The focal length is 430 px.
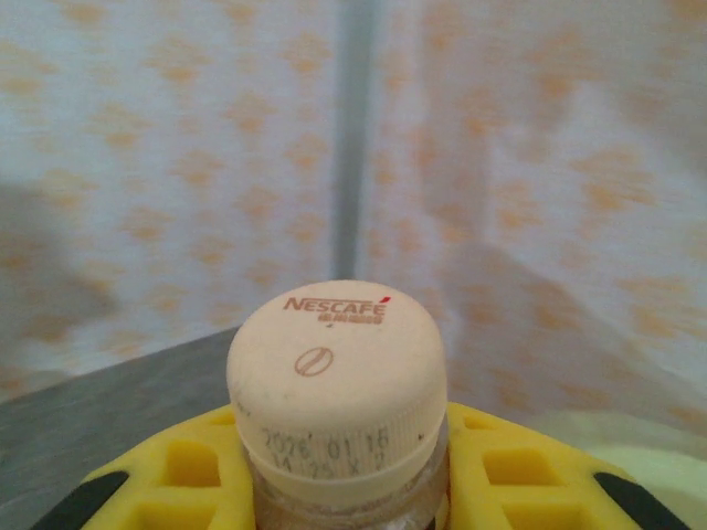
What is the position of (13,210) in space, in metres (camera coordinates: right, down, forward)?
(-0.368, -0.055, 0.456)

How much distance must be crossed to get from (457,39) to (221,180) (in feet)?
1.06

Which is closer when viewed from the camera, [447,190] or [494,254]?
[494,254]

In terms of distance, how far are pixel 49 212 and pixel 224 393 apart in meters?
0.32

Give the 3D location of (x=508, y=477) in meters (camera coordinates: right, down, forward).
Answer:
(0.023, 0.033, 0.065)

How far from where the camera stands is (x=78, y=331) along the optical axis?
1.883ft

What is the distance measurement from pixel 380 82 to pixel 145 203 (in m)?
0.32

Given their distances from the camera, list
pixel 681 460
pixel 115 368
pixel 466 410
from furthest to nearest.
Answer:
pixel 115 368
pixel 681 460
pixel 466 410

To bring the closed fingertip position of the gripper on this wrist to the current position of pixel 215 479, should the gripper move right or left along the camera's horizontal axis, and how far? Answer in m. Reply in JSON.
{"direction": "left", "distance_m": 0.022}

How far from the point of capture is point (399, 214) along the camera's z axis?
564 mm

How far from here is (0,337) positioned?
1.729 feet

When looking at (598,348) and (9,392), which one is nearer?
(598,348)

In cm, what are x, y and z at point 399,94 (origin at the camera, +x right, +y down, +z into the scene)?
(4.7, -19.2, 49.4)

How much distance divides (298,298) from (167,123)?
0.48m

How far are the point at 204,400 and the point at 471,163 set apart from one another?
465 millimetres

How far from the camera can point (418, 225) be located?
531 millimetres

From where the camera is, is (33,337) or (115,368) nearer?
(33,337)

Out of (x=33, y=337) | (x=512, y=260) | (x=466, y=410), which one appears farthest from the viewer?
(x=33, y=337)

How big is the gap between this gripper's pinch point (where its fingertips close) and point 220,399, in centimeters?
56.2

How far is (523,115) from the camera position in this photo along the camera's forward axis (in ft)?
1.16

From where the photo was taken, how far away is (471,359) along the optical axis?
50.4 cm

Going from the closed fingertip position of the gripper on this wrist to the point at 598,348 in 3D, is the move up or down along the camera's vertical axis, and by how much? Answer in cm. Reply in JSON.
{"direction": "down", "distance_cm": 3.5}

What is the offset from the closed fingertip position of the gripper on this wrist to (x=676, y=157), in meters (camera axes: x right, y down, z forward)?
(0.194, -0.099, 0.168)

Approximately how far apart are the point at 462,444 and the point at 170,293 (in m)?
0.61

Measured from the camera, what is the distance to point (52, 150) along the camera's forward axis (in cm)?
44.3

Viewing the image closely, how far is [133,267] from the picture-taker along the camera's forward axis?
1.835ft

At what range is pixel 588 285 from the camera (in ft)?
1.11
